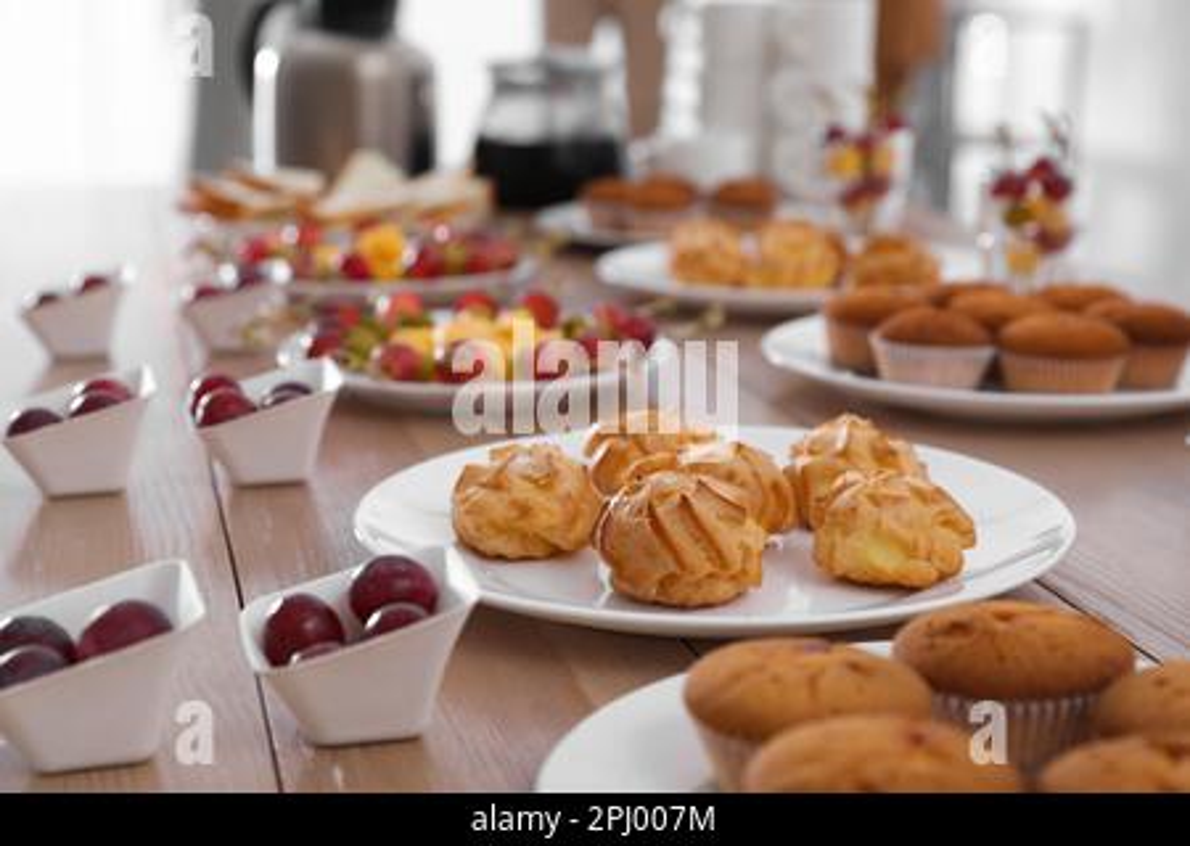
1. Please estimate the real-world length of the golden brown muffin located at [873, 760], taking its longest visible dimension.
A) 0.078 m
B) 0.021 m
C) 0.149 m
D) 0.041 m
A
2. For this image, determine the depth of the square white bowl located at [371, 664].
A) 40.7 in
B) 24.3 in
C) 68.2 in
A
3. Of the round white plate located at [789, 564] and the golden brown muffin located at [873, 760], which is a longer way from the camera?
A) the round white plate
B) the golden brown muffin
A
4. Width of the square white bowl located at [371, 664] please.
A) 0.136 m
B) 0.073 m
B
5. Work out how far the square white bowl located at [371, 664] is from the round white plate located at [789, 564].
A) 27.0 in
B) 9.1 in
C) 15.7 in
B
